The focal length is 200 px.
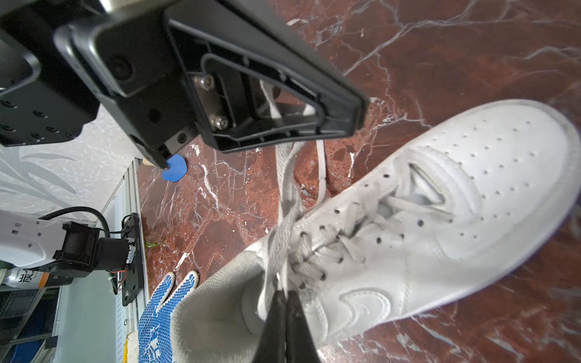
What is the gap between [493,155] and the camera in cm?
11.9

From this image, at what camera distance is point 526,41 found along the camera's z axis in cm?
16.7

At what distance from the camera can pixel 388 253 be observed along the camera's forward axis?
12.3cm

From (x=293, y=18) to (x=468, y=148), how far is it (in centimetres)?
36.0

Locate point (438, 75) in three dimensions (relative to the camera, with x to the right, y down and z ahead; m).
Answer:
(0.151, -0.098, 0.199)

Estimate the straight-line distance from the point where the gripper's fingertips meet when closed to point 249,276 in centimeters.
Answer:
8.1

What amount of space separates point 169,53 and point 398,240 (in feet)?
0.482

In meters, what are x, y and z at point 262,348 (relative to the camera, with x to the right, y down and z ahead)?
(-0.006, 0.047, 0.062)

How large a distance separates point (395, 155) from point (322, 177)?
0.106 meters

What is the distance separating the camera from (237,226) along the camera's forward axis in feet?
1.006

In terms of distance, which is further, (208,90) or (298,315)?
(208,90)

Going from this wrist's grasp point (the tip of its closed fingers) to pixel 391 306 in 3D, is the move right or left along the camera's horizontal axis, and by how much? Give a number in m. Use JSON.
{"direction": "right", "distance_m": 0.070}

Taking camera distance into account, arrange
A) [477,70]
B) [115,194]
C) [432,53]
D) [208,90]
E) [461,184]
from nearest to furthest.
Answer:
[208,90]
[461,184]
[477,70]
[432,53]
[115,194]

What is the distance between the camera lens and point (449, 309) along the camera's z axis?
5.99 inches

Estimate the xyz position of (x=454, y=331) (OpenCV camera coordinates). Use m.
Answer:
(0.124, 0.100, 0.148)

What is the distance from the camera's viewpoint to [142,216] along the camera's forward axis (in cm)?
51.3

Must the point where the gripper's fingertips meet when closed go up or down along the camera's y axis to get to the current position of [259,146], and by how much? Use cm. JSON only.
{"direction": "up", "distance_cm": 6.9}

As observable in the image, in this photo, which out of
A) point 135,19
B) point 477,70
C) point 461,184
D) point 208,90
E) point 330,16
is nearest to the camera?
point 135,19

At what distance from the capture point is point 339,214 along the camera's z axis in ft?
0.423

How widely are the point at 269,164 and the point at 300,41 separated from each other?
0.225 m

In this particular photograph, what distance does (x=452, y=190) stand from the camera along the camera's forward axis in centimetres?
11.9

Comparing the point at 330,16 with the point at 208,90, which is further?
the point at 330,16

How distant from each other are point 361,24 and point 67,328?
1.012 m

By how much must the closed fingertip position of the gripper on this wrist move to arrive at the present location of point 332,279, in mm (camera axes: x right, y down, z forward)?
(30, 3, 25)

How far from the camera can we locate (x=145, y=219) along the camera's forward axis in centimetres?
49.9

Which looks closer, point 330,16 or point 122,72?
point 122,72

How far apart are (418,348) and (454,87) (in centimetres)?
21.1
